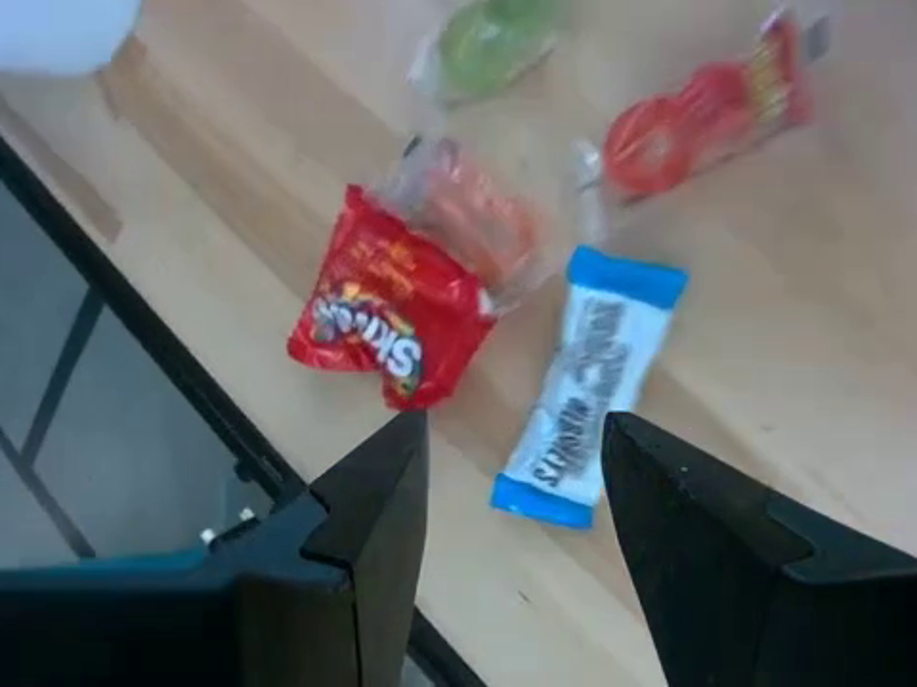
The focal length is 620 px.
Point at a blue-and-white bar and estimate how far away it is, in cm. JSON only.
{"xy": [587, 382], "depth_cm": 18.4}
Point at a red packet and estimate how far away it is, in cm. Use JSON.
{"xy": [390, 319], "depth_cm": 21.1}
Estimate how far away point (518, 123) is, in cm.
19.5
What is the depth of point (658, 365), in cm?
18.9
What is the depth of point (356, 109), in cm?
22.2
